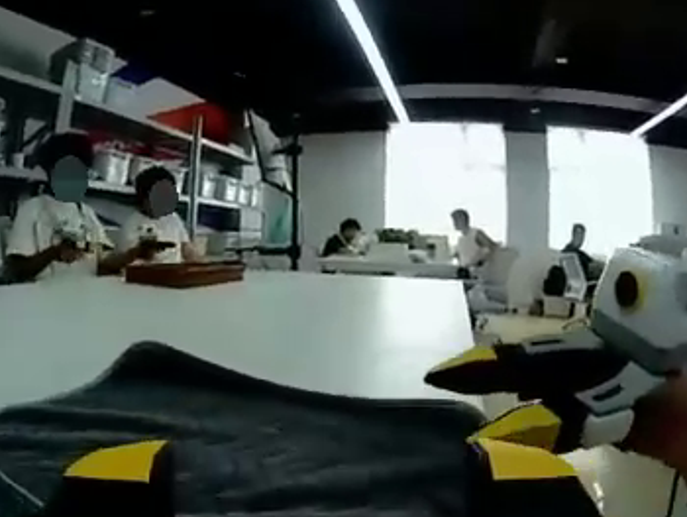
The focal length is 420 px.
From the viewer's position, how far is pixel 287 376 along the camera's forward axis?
0.414 metres

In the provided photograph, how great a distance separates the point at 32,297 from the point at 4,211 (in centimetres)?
220.2

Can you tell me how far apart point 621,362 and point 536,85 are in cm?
516.9

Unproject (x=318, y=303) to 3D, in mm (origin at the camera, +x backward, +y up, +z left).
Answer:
(-919, -100, 54)

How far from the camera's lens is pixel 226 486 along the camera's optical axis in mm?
199

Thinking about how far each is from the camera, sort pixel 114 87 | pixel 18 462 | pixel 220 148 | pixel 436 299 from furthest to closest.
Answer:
pixel 220 148
pixel 114 87
pixel 436 299
pixel 18 462

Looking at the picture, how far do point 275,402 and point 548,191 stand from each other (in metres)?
5.936

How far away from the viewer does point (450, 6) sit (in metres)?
3.000

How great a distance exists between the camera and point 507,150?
18.129 ft

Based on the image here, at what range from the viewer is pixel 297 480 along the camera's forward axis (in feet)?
0.698

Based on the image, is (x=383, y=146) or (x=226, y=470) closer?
(x=226, y=470)

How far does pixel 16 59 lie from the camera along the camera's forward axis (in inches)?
80.43

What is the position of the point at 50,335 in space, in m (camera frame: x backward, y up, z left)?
(-0.472, -0.109, 0.413)

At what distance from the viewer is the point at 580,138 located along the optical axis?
5214mm

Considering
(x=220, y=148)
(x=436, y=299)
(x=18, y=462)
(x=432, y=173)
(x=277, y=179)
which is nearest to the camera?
(x=18, y=462)

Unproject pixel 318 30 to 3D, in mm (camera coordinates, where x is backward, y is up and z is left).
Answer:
(-3412, 2098, 195)

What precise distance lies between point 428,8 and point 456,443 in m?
3.681

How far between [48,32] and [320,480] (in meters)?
3.621

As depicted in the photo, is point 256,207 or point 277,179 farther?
point 256,207

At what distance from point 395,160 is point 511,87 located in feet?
6.704

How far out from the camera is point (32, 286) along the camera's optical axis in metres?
0.927

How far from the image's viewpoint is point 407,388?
39.5cm

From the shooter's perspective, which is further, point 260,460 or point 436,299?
point 436,299
